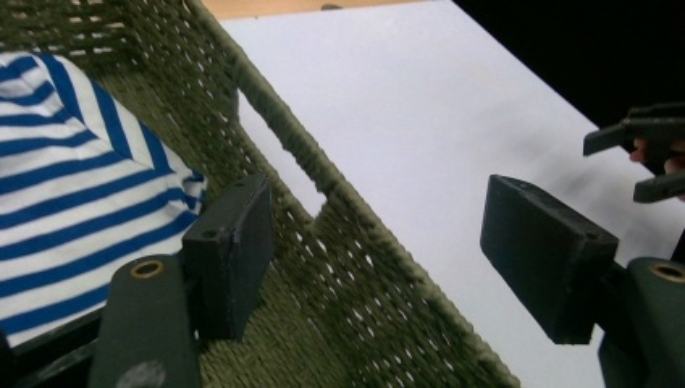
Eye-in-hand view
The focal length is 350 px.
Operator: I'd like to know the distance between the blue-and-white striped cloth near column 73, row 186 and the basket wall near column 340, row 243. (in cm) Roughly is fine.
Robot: Looks like 15 cm.
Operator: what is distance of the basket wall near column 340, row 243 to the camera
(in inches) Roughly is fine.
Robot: 7 in from the camera.
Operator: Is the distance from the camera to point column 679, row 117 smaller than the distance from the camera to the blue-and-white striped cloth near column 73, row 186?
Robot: nope
